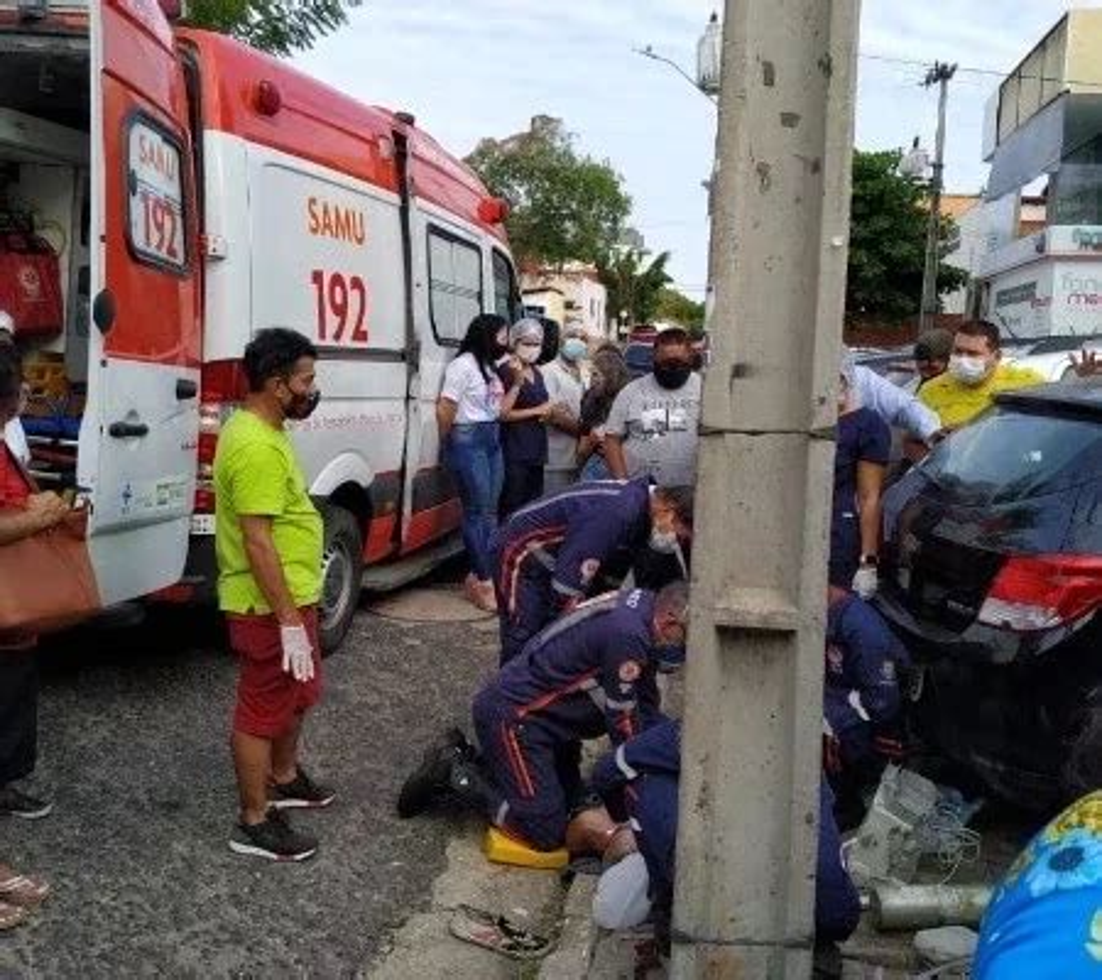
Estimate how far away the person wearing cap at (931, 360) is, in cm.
715.2
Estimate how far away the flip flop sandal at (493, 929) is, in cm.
360.5
